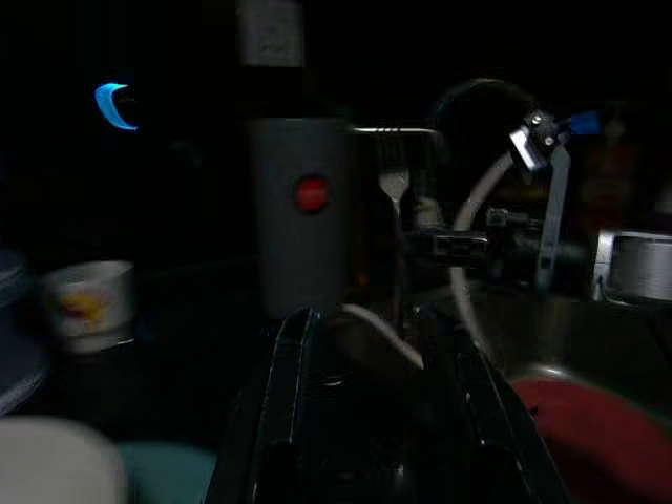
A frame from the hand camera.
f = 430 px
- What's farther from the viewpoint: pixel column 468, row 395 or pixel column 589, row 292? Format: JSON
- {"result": "pixel column 589, row 292"}
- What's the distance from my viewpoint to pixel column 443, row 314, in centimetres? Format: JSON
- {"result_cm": 9.7}
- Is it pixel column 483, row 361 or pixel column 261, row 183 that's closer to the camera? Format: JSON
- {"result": "pixel column 483, row 361"}
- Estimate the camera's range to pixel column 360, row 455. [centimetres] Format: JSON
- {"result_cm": 31.4}
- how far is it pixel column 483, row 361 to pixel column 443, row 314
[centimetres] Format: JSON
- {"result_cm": 1.7}
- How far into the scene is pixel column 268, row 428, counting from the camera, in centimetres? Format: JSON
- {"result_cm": 6.8}
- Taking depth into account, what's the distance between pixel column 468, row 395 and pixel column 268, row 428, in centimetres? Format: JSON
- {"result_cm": 3.5}
